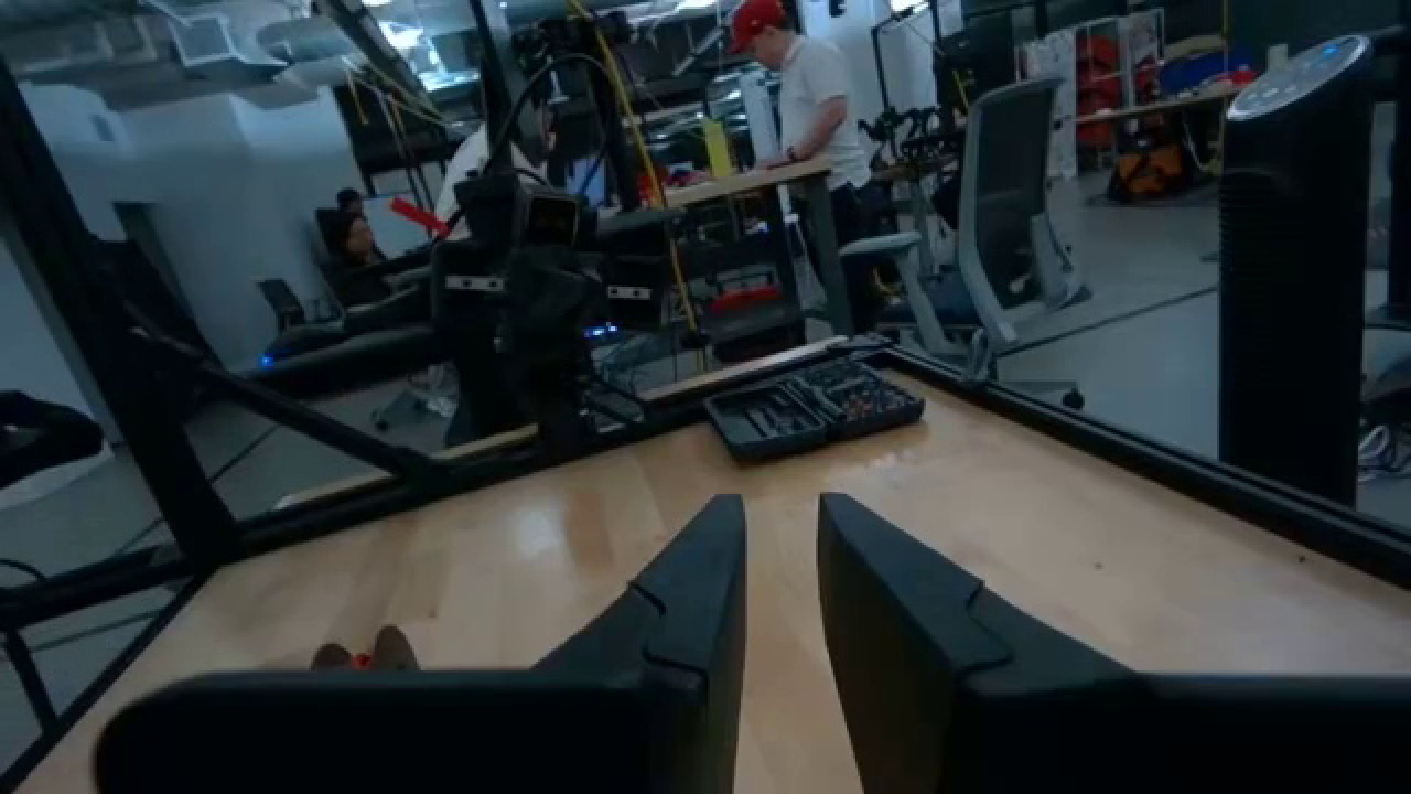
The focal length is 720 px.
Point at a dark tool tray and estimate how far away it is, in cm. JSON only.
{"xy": [830, 404], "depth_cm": 66.8}
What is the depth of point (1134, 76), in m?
5.326
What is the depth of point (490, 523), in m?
0.635
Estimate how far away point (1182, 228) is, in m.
4.746
